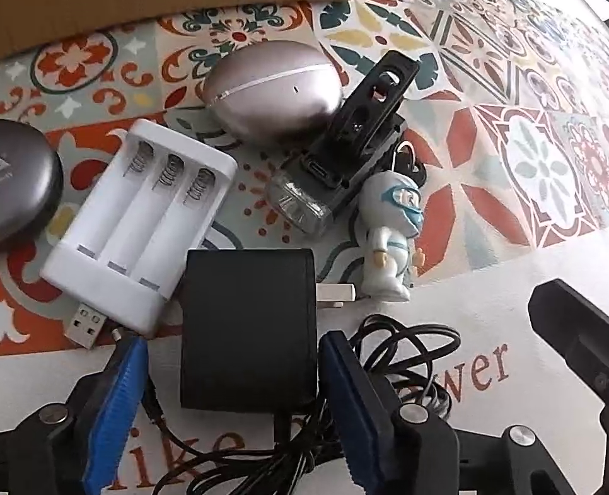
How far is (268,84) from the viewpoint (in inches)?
5.81

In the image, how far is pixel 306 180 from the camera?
5.73 inches

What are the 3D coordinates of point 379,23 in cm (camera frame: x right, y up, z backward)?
(5.7, 15.0, -22.9)

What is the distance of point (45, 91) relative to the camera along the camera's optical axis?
15.1 cm

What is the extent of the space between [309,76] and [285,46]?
2.1cm

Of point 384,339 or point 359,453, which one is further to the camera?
point 384,339

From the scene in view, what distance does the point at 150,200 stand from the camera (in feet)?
0.457

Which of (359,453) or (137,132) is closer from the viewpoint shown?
(359,453)

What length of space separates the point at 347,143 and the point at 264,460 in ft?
0.381

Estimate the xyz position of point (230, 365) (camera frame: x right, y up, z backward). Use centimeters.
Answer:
(-2.1, -3.5, -10.9)

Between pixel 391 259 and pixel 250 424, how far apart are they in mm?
79

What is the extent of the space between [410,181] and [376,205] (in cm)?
2.0

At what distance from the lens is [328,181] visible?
14.7cm

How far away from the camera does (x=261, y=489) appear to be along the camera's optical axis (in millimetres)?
103

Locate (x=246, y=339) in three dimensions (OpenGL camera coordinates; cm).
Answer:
(-1.7, -2.8, -11.3)

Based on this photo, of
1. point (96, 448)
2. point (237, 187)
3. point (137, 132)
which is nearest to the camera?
point (96, 448)

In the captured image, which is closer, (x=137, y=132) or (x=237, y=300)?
(x=237, y=300)

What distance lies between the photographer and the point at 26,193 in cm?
11.2

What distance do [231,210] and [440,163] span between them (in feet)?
0.375

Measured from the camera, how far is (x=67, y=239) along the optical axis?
0.393ft

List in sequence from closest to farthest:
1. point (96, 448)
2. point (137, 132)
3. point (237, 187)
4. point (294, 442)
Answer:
point (96, 448) < point (294, 442) < point (137, 132) < point (237, 187)

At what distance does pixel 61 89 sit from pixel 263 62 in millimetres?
103

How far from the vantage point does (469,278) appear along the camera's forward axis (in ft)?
0.581
